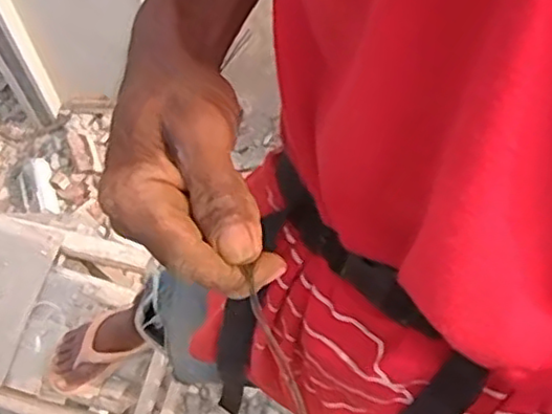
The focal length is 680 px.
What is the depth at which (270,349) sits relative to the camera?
18.30 inches

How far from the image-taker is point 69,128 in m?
2.816

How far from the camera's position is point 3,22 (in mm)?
2320

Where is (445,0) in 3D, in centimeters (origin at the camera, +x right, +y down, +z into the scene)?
(5.3, -6.4, 22.8)

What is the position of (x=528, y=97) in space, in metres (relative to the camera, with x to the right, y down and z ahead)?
(0.076, -0.032, 0.218)

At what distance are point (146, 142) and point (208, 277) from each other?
65mm

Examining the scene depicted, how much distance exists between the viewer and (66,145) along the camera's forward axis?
9.203 ft

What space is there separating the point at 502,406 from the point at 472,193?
0.186 m

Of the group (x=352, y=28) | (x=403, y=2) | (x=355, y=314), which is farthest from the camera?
(x=355, y=314)

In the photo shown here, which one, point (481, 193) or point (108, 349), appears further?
point (108, 349)

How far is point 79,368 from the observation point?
1182 millimetres

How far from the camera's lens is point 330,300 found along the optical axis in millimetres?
404

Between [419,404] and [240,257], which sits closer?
[240,257]

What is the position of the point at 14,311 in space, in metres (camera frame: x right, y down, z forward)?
(-0.503, 0.200, 1.260)

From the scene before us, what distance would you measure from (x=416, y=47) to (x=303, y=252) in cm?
18.2

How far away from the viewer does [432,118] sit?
26.2cm

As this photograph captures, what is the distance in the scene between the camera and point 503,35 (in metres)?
0.213

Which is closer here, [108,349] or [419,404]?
[419,404]

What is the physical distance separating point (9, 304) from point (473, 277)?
115.8cm

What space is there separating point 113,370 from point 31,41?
1525 millimetres

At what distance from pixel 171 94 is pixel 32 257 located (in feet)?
3.600

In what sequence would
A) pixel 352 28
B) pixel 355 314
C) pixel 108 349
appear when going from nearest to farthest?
pixel 352 28 < pixel 355 314 < pixel 108 349

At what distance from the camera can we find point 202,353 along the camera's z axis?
54.4 centimetres
